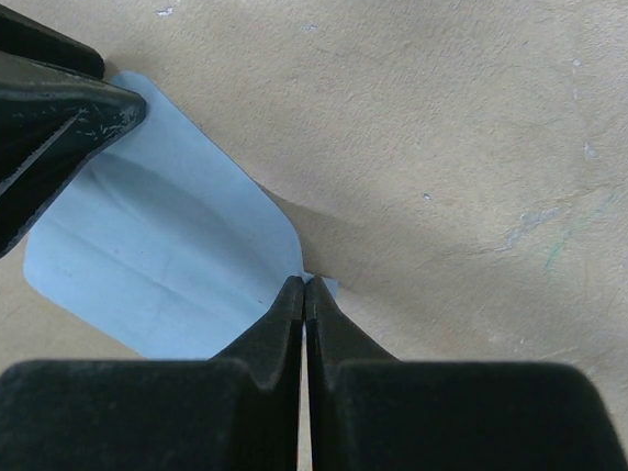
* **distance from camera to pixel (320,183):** 16.4 cm
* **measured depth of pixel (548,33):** 13.4 cm
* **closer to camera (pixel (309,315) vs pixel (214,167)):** Pixel (309,315)
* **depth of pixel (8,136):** 11.6 cm
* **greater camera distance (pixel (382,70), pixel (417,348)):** Pixel (417,348)
